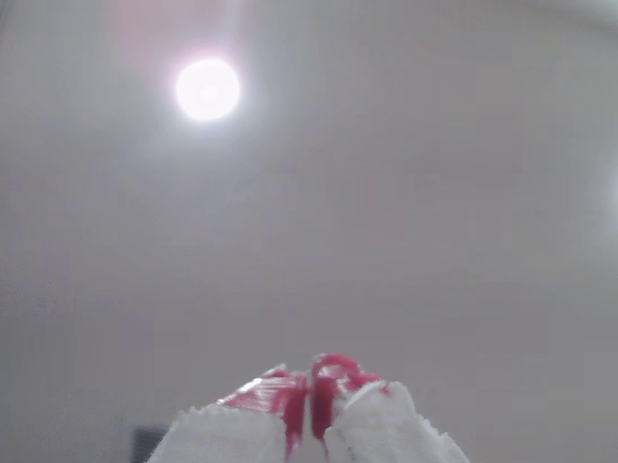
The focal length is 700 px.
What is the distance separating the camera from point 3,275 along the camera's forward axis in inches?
31.04

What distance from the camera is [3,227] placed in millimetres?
799

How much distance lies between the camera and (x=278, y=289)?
831 mm

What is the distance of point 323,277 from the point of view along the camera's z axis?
0.841m

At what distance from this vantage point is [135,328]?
0.799m

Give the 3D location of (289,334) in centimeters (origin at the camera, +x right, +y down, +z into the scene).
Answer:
(-2.3, 12.3, 82.2)

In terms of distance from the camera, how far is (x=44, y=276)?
0.796 m

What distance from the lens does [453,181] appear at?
0.889m

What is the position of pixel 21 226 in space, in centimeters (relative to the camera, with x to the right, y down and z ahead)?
(-35.6, -0.7, 80.2)

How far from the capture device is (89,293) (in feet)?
2.624

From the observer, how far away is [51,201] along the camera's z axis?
81.3 centimetres
